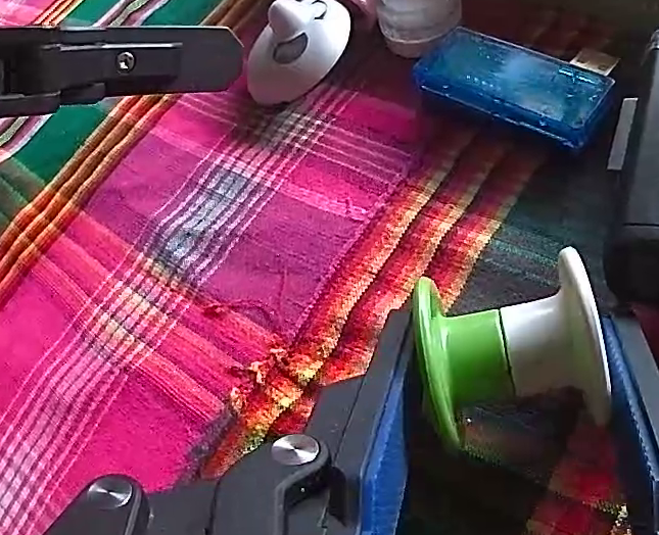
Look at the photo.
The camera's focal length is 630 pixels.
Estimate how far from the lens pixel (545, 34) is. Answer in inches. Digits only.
7.0
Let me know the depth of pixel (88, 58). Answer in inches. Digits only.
5.2
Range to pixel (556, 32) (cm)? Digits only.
17.7
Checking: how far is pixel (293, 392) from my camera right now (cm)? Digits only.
14.2
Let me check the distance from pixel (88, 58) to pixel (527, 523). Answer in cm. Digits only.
13.5
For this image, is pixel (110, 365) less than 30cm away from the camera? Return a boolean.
True
